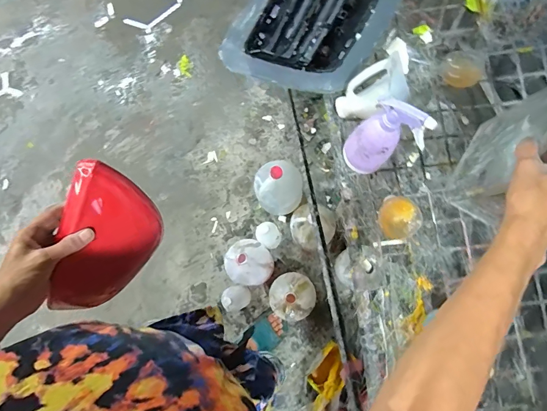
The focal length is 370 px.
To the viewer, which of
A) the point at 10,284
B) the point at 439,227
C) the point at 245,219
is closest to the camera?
the point at 10,284

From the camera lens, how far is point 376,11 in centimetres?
74.6

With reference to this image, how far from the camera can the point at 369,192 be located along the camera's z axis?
0.704 metres

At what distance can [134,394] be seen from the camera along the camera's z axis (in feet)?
1.011

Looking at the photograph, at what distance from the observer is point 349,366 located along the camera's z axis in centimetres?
79.9

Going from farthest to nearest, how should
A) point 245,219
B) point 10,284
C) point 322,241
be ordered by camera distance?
point 245,219, point 322,241, point 10,284

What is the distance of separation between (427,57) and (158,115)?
3.676ft

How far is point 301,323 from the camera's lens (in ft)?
4.490

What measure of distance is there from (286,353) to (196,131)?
36.32 inches

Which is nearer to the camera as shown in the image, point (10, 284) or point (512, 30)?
point (10, 284)

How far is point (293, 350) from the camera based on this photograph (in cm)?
134.1

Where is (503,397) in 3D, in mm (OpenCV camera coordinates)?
(402, 335, 629)

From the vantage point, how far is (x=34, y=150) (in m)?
1.547

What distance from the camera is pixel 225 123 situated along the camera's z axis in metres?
1.537

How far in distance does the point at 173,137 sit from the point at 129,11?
0.660 m

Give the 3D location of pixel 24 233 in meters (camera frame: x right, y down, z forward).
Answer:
(-0.290, 0.033, 0.457)

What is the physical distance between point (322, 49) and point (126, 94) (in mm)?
1092

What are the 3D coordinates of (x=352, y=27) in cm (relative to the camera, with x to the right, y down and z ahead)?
(15.9, -35.6, 73.9)

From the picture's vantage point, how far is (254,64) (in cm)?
74.3

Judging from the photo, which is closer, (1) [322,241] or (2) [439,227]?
(2) [439,227]

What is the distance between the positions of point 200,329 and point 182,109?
1.120 metres

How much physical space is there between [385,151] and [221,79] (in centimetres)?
109.5

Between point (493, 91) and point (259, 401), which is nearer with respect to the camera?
point (259, 401)
